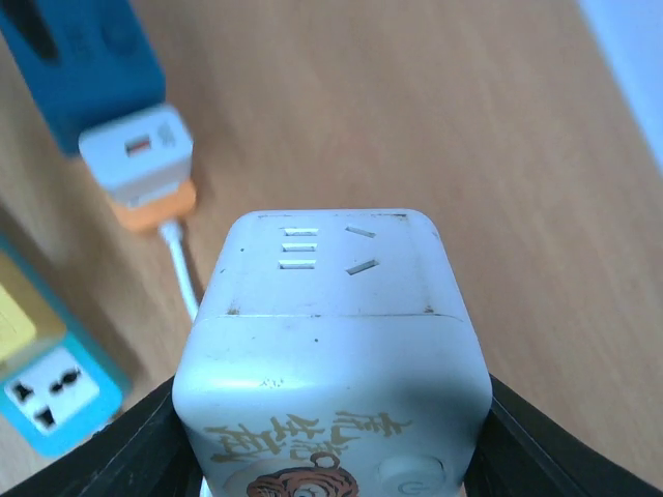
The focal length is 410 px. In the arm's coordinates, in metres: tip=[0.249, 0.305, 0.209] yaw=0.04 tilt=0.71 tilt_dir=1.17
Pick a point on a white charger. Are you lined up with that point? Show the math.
White charger: at (333, 377)
Going straight down, the gripper lands at: (331, 389)
Error right in the image ~ -0.010 m
Error up in the image ~ 0.006 m
Image right, in the arm's axes = (cos(yaw), sin(yaw)) = (cos(0.04), sin(0.04)) = (0.999, 0.040)
Image up, in the arm's axes = (-sin(yaw), cos(yaw)) = (-0.040, 0.999)
Move = error right * image right + error up * image up = -0.010 * (0.999, 0.040) + 0.006 * (-0.040, 0.999) = (-0.010, 0.006) m
Target = tip + move = (0.249, 0.305) + (-0.010, 0.006) = (0.239, 0.311) m
Length of the move = sqrt((-0.010)**2 + 0.006**2) = 0.012 m
Lined up (within 0.02 m)? 0.012 < 0.02, so yes
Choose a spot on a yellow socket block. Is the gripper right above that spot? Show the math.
Yellow socket block: at (31, 326)
Going straight down, the gripper lands at: (331, 389)
Error right in the image ~ -0.096 m
Error up in the image ~ 0.013 m
Image right, in the arm's axes = (cos(yaw), sin(yaw)) = (cos(0.04), sin(0.04)) = (0.999, 0.040)
Image up, in the arm's axes = (-sin(yaw), cos(yaw)) = (-0.040, 0.999)
Move = error right * image right + error up * image up = -0.096 * (0.999, 0.040) + 0.013 * (-0.040, 0.999) = (-0.096, 0.009) m
Target = tip + move = (0.249, 0.305) + (-0.096, 0.009) = (0.153, 0.314) m
Length of the move = sqrt((-0.096)**2 + 0.009**2) = 0.096 m
Lined up (within 0.02 m)? 0.096 >= 0.02, so no
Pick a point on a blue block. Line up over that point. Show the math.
Blue block: at (86, 59)
Going straight down, the gripper lands at: (331, 389)
Error right in the image ~ -0.086 m
Error up in the image ~ 0.138 m
Image right, in the arm's axes = (cos(yaw), sin(yaw)) = (cos(0.04), sin(0.04)) = (0.999, 0.040)
Image up, in the arm's axes = (-sin(yaw), cos(yaw)) = (-0.040, 0.999)
Move = error right * image right + error up * image up = -0.086 * (0.999, 0.040) + 0.138 * (-0.040, 0.999) = (-0.091, 0.134) m
Target = tip + move = (0.249, 0.305) + (-0.091, 0.134) = (0.158, 0.439) m
Length of the move = sqrt((-0.091)**2 + 0.134**2) = 0.162 m
Already lined up (within 0.02 m)? 0.162 >= 0.02, so no
